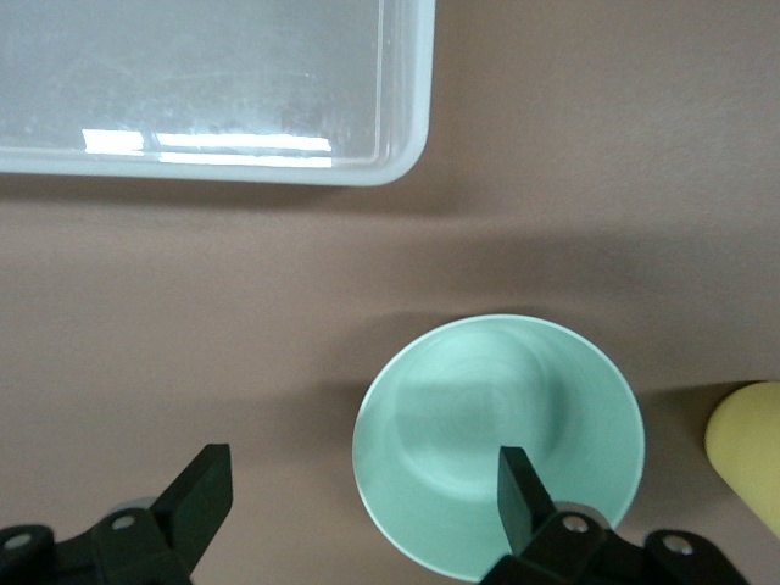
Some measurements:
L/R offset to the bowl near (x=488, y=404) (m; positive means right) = +0.057
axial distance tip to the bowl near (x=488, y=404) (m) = 0.072
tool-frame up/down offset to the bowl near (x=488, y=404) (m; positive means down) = -0.003
